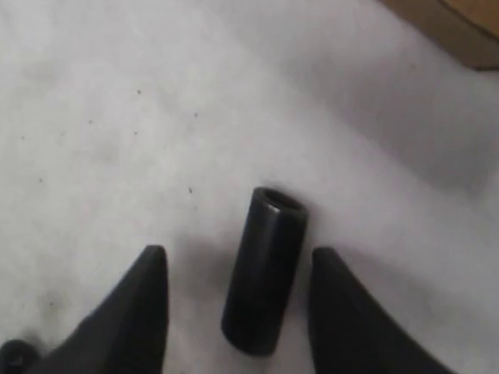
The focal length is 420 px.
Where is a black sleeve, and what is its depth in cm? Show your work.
Location: (267, 262)
Opposite edges: (243, 352), (284, 193)
Size in the image = sqrt((284 - 243)^2 + (352 - 193)^2) = 164 px
Real size ≈ 4.4 cm
Depth = focal length * real size / size in the image = 420 * 4.4 / 164 = 11.3 cm
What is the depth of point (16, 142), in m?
0.132
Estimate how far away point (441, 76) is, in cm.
11.7
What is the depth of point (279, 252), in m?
0.111
